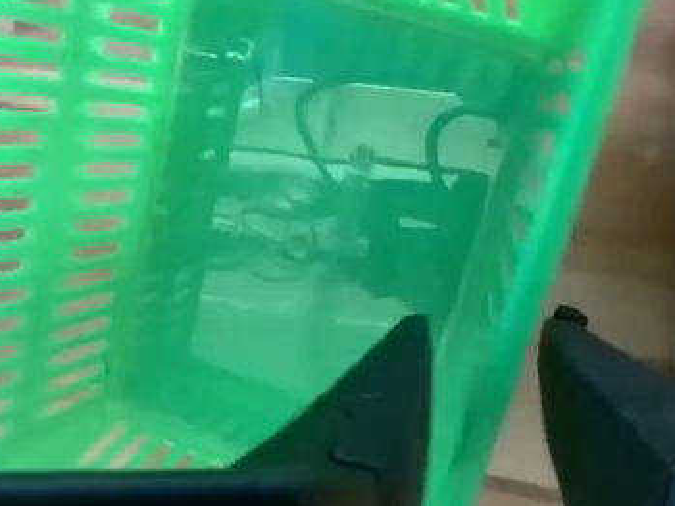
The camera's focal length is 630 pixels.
Relative to where the hand is now, is the green basket at 260,85 left or right?
Left
In the direction the gripper is pointing, how far off is the green basket at 260,85 in cm?
5.9 centimetres
